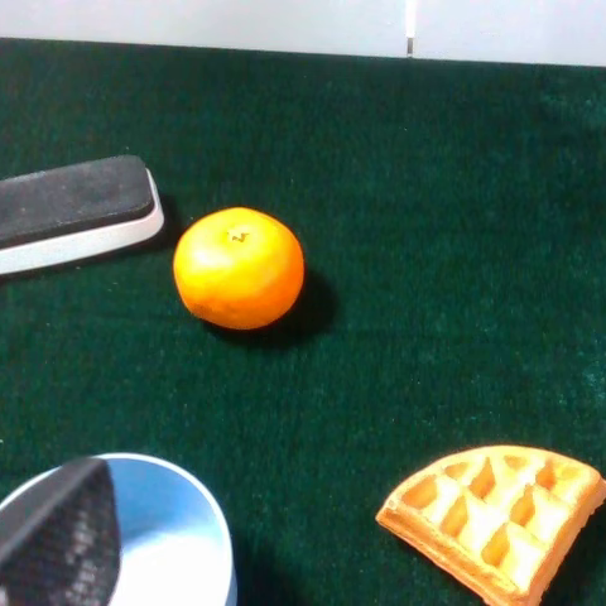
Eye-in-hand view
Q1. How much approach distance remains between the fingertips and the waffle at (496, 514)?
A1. 19.5 cm

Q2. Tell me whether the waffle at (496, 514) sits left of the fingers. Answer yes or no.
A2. No

